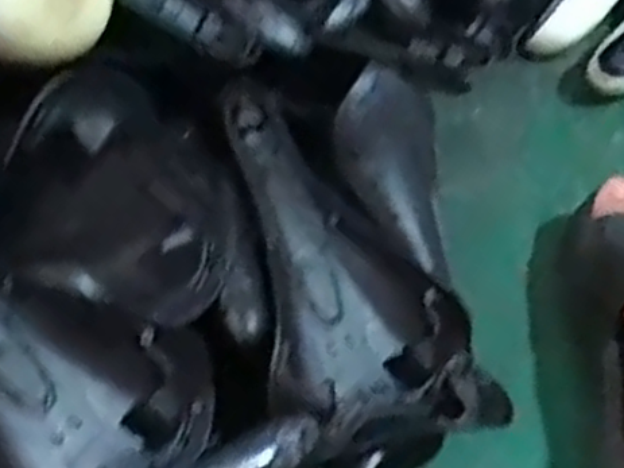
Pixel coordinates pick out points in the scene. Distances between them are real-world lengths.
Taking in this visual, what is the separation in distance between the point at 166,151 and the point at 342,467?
224mm

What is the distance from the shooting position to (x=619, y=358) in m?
0.663

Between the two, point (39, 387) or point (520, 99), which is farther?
point (520, 99)

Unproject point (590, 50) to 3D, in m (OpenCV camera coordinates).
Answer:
(0.245, -0.162, 0.859)

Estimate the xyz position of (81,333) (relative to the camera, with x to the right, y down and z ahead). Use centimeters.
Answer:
(-12.8, 5.5, 52.2)

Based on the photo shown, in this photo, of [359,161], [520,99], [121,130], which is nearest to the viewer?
[121,130]

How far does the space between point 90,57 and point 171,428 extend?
228 mm

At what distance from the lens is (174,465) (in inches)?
20.79

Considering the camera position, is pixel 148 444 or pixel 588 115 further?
pixel 588 115

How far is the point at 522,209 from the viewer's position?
79.2 cm

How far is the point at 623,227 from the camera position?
2.299 feet

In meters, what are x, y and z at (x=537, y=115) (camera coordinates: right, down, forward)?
(0.197, -0.104, 0.853)

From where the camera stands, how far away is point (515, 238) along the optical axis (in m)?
0.776

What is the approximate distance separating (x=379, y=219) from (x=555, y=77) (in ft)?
0.922

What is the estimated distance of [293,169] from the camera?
0.664m

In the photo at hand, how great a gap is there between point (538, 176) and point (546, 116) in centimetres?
6.8

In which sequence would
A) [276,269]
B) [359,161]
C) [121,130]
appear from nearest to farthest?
[121,130] < [276,269] < [359,161]

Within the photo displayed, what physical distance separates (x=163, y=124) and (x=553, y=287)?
0.976 ft

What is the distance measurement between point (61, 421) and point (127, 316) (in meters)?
0.068

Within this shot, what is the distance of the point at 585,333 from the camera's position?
26.61 inches

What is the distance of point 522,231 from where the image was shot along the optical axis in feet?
2.556

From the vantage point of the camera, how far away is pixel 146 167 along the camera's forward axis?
0.565 meters
